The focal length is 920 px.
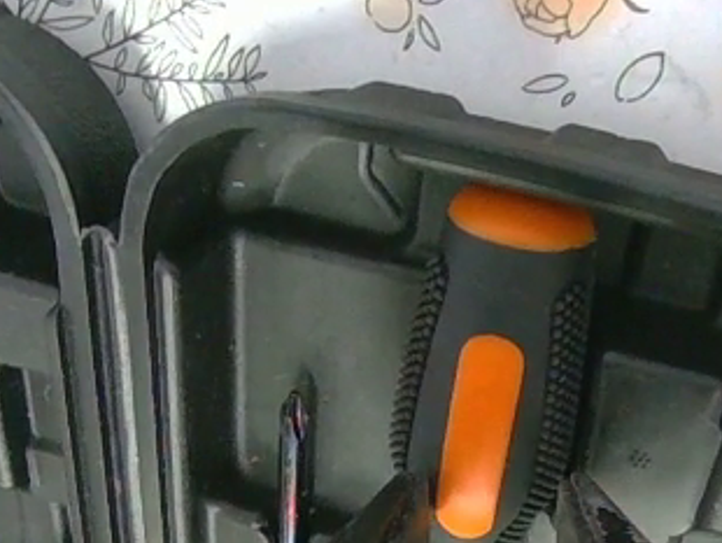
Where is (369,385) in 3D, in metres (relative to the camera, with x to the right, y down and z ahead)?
(0.002, 0.021, 0.167)

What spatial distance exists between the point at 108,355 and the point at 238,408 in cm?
2.6

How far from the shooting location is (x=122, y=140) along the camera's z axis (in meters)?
0.170

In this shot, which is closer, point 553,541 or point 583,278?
point 583,278

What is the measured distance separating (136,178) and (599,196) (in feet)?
0.229

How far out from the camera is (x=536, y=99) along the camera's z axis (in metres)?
0.152

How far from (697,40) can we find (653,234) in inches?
1.19

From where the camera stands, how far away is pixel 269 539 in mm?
182

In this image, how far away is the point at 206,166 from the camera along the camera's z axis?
0.505 feet

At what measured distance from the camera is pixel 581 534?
106 millimetres

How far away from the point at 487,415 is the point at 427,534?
22 millimetres

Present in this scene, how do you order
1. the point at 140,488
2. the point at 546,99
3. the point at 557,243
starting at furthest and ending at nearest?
1. the point at 140,488
2. the point at 546,99
3. the point at 557,243

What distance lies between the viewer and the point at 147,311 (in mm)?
159

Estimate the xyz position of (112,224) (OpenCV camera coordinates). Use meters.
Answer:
(-0.040, -0.007, 0.157)

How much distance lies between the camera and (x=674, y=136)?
0.476 feet

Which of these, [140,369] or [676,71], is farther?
[140,369]

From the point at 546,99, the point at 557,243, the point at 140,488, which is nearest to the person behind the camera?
the point at 557,243

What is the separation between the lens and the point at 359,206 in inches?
6.47

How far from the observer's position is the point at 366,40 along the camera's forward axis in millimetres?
159

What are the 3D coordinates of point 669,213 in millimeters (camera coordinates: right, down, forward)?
(41, -8, 118)

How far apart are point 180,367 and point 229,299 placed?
0.015 meters

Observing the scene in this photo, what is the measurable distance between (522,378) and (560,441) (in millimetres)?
15
